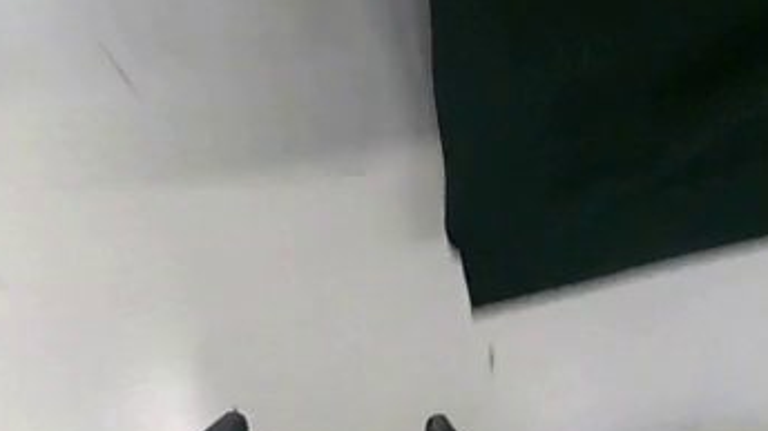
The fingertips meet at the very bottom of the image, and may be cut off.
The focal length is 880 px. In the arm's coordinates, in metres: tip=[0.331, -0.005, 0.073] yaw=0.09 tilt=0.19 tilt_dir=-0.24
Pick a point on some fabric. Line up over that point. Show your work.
Fabric: at (740, 12)
Going straight down, the gripper lands at: (285, 164)
Gap right in the image ≈ 0.086 m
Gap up in the image ≈ 0.034 m
Image right, in the arm's axes = (cos(yaw), sin(yaw)) = (cos(0.09), sin(0.09)) = (0.996, 0.090)
Image up, in the arm's axes = (-sin(yaw), cos(yaw)) = (-0.090, 0.996)
Move = gap right × image right + gap up × image up = 0.086 × (0.996, 0.090) + 0.034 × (-0.090, 0.996) = (0.083, 0.042) m
Goal = tip + move = (0.331, -0.005) + (0.083, 0.042) = (0.414, 0.037) m
Distance to move = √(0.083² + 0.042²) = 0.093 m
Lined up before the move (within 0.02 m)? 0.093 ≥ 0.02, so no
